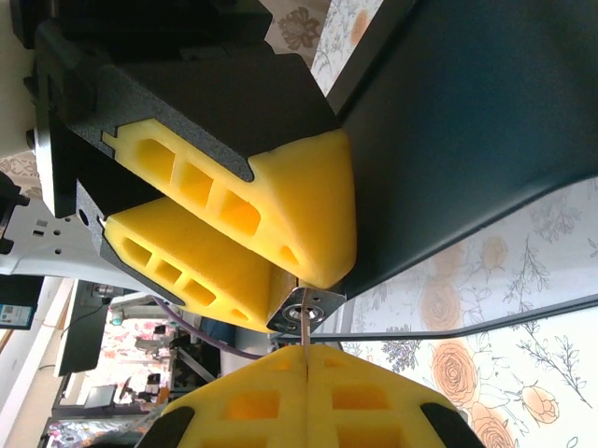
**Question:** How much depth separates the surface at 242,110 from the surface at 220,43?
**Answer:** about 2.4 cm

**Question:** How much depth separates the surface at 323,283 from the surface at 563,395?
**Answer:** about 7.4 cm

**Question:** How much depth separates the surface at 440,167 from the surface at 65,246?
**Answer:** about 26.8 cm

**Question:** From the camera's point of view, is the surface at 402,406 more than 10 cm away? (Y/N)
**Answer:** N

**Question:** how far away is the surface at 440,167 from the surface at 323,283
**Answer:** about 3.9 cm

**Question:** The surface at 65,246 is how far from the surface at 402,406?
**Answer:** about 36.9 cm

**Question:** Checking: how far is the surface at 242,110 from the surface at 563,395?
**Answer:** about 19.0 cm

